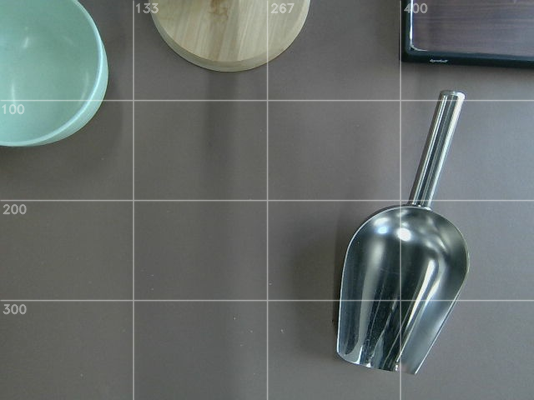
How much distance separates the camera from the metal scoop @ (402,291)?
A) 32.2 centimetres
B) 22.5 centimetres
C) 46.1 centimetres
A)
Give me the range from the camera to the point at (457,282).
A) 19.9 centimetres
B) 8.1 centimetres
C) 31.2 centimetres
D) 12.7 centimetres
C)
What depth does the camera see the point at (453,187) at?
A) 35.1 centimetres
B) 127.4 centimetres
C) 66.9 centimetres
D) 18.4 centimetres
A)
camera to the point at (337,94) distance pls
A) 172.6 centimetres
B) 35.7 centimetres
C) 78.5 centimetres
B)
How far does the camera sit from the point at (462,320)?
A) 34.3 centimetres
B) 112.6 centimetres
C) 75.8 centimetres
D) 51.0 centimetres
A)
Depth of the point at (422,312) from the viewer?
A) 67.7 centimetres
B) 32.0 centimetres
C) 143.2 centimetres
B)
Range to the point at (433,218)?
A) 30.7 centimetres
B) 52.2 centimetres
A)
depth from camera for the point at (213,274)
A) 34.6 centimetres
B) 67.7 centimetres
A)
